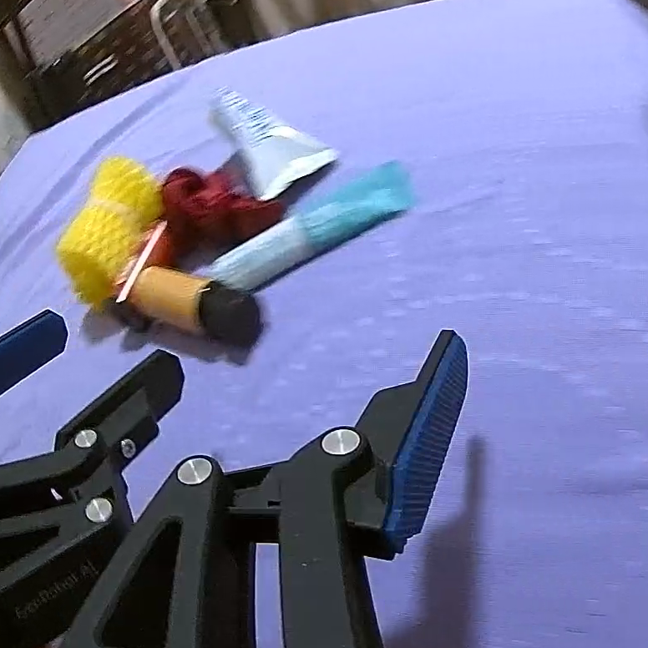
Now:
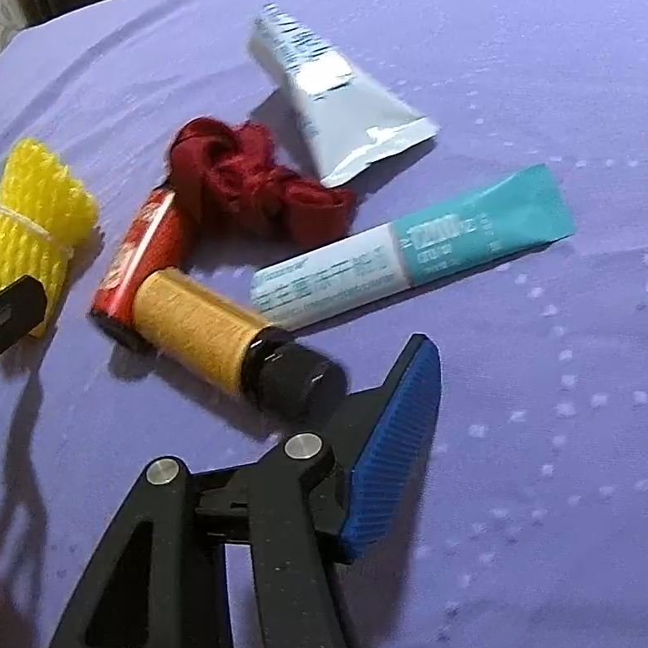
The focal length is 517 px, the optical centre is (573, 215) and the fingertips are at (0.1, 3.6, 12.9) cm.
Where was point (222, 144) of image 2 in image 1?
[193, 183]
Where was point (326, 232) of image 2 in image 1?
[260, 227]
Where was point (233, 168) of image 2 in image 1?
[201, 198]
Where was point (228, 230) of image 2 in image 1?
[199, 237]
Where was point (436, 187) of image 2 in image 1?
[332, 190]
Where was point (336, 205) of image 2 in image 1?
[267, 210]
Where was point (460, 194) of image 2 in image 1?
[342, 189]
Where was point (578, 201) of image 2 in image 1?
[424, 182]
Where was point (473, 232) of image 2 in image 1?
[349, 210]
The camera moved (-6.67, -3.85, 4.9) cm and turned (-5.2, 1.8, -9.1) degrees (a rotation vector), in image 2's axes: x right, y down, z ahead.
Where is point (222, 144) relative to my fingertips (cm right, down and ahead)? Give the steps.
Same point in image 1: (193, 183)
Lens distortion: too large to triangulate
Estimated depth ≈ 13.7 cm
Right of the camera ≈ -11.3 cm
Down from the camera ≈ -2.3 cm
Offset = (right, down, depth) − fingertips = (-11.3, -2.3, 13.7) − (0.1, 3.6, 12.9) = (-11.4, -5.9, 0.8) cm
Between the fingers? no
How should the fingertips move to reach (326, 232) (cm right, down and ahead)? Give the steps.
Same point in image 1: (260, 227)
Lens distortion: too large to triangulate
Estimated depth ≈ 13.6 cm
Right of the camera ≈ -7.1 cm
Down from the camera ≈ 0.5 cm
Offset = (right, down, depth) − fingertips = (-7.1, 0.5, 13.6) − (0.1, 3.6, 12.9) = (-7.2, -3.1, 0.7) cm
Between the fingers? no
